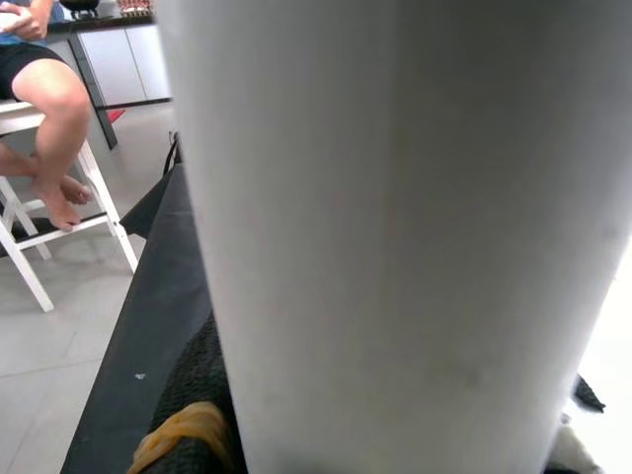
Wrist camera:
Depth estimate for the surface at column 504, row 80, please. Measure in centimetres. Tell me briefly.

It's 3.6 centimeters away.

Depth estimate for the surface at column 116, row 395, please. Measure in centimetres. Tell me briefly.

It's 25.2 centimeters away.

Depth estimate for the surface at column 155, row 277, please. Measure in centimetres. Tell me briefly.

It's 33.9 centimeters away.

